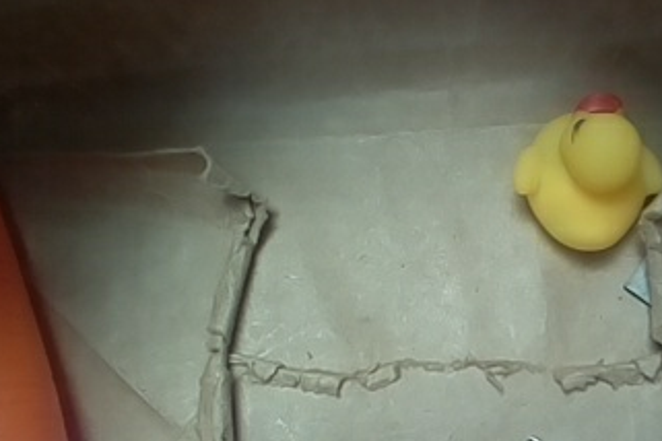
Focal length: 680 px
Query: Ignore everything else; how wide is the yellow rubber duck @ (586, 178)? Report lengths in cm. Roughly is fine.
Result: 3
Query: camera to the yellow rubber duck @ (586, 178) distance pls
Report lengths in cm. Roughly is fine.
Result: 16
